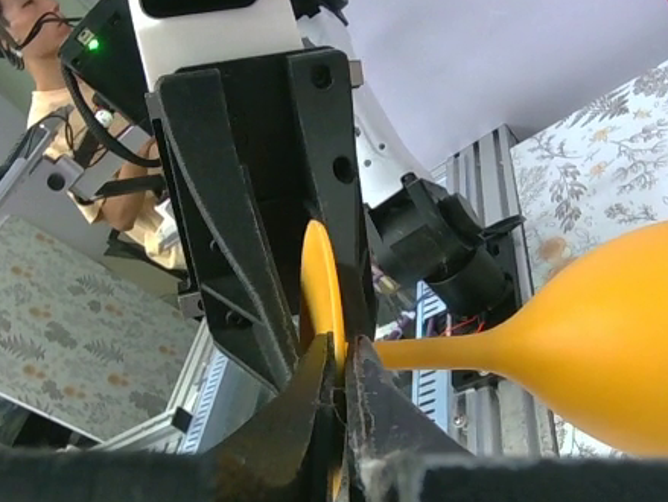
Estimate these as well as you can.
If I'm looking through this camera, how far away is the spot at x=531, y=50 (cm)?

72.0 centimetres

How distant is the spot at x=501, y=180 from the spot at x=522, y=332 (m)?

0.561 metres

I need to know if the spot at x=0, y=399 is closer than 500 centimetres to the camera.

yep

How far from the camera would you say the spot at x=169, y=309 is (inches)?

103.4 inches

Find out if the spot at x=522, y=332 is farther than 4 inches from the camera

yep

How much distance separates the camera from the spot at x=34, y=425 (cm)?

226.2 centimetres

